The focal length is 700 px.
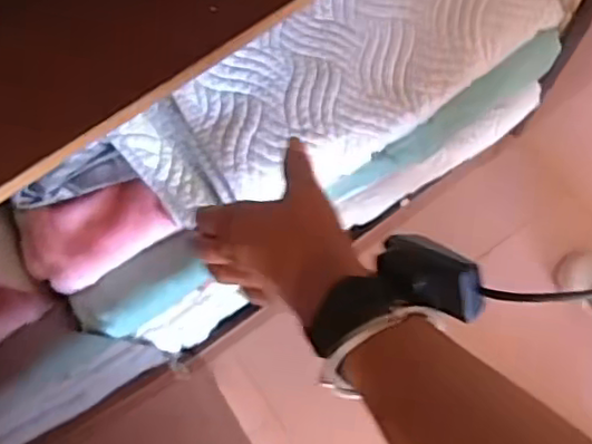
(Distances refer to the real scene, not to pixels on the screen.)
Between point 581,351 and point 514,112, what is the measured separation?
41.6 cm

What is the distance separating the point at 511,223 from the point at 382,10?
1.930 ft

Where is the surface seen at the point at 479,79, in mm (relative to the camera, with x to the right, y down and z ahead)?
(186, -144, 688)

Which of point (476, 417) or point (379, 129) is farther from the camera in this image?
point (379, 129)

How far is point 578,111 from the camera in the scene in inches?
45.60

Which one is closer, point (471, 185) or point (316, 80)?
point (316, 80)

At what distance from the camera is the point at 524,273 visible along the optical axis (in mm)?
1116

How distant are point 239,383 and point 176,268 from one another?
17.61 inches

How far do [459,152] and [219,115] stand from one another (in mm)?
366

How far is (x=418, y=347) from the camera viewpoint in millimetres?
343

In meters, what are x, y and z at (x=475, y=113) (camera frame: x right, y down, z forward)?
(0.192, -0.117, 0.732)

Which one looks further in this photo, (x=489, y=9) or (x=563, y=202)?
(x=563, y=202)

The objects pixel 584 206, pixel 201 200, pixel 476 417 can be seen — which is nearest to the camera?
pixel 476 417

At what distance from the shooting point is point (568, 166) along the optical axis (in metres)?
1.15

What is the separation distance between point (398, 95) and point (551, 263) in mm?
590

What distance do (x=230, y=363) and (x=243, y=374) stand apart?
26 millimetres

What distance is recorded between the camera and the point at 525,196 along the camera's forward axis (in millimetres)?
1154

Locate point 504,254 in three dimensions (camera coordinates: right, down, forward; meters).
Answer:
(0.344, 0.055, 1.132)

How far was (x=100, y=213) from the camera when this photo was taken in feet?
2.16

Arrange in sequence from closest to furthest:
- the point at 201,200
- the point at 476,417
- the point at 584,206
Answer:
the point at 476,417 < the point at 201,200 < the point at 584,206

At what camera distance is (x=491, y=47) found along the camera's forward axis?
0.66 meters

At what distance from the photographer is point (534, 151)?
3.812 ft

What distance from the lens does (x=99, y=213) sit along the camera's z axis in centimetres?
65.7
